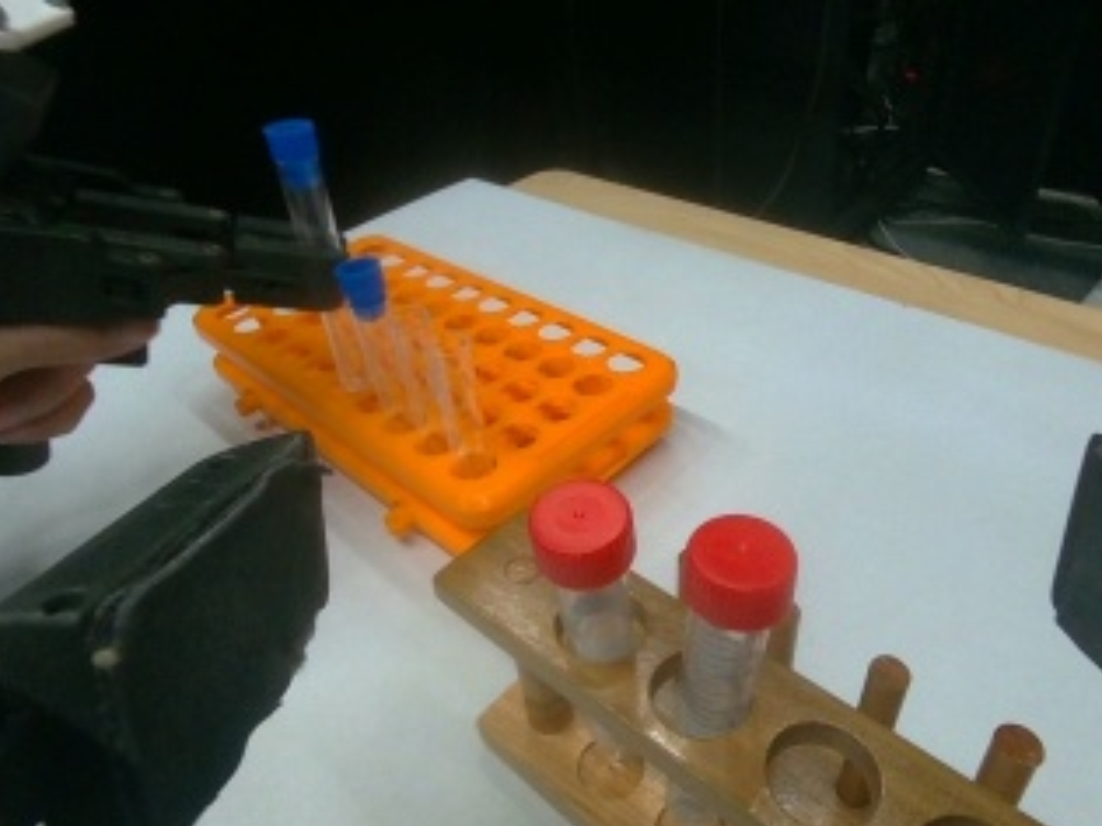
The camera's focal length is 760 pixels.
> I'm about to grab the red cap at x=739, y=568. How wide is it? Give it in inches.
Around 0.8 inches across.
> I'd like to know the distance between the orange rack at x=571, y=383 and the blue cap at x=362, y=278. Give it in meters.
0.100 meters
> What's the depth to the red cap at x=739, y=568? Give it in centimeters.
Approximately 13.7 centimeters.
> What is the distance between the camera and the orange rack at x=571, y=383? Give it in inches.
Around 13.1 inches.
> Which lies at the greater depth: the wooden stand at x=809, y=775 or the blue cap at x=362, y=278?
The blue cap is further away.
